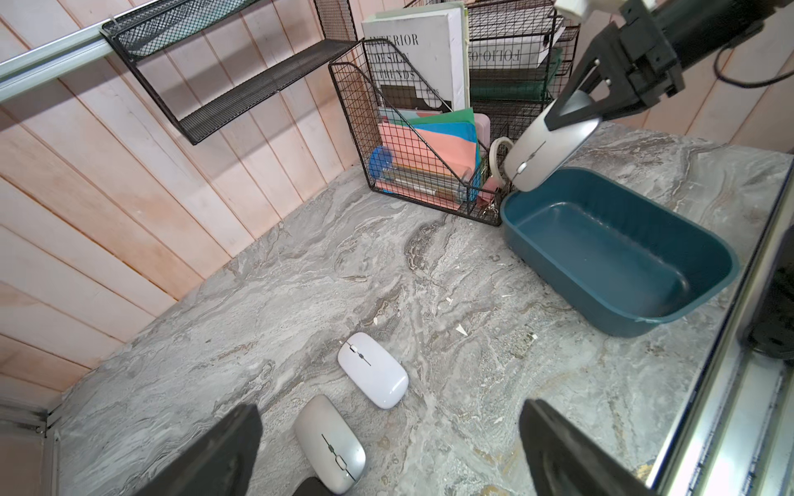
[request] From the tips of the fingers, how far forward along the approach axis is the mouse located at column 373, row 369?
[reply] Still 20.0 centimeters.
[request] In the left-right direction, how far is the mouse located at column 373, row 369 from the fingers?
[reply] Maybe 2.2 centimeters to the left.
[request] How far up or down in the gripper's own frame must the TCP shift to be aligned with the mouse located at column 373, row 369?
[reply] Go 20.5 centimeters down.
